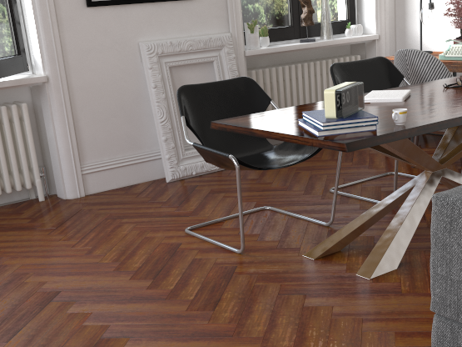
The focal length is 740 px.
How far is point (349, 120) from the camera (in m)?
3.280
